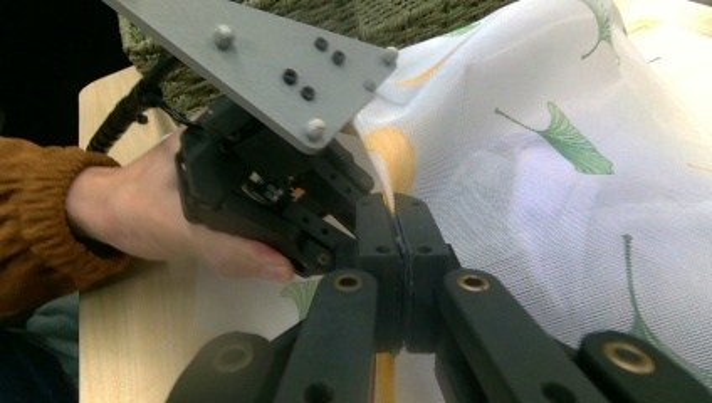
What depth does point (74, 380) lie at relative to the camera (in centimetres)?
30.1

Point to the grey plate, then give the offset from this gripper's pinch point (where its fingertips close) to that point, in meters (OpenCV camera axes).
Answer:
(259, 64), offset (-0.036, -0.045, -0.010)

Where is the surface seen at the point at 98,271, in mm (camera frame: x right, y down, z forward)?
(-157, 43, 221)

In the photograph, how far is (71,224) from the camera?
19.7cm

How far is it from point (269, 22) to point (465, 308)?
0.309 ft

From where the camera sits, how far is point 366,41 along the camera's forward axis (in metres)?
0.279

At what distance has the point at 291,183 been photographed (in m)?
0.154

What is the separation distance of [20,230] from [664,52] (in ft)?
1.574

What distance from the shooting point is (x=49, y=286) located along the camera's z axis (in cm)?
21.4

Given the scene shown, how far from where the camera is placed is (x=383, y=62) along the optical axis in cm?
13.1

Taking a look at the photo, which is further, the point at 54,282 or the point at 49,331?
the point at 49,331

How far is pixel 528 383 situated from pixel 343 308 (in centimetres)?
3.0

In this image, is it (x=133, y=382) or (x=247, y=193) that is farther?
(x=133, y=382)

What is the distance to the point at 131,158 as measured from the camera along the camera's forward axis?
350 millimetres

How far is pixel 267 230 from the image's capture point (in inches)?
5.95

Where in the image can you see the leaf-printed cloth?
(538, 168)

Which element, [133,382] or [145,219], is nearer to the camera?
[145,219]

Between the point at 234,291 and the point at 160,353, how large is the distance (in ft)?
0.180

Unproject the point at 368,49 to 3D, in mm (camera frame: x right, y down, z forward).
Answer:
(5, -53, 129)
